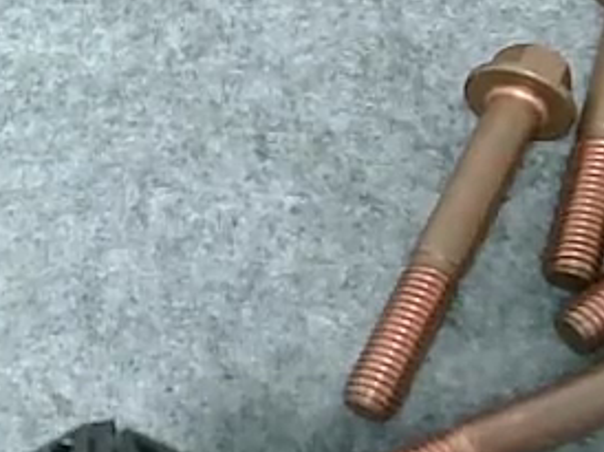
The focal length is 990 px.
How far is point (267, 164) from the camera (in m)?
0.20
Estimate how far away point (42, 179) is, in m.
0.20
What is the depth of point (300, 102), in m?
0.20
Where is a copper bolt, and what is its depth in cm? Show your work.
Location: (521, 93)
Edge pixels: (346, 386), (551, 51)
Size in pixels = sqrt((551 - 346)^2 + (386 - 51)^2) = 393 px
Physical size: about 7.2 cm
Distance from the camera = focal length * physical size / size in pixels = 990 * 7.2 / 393 = 18.1 cm
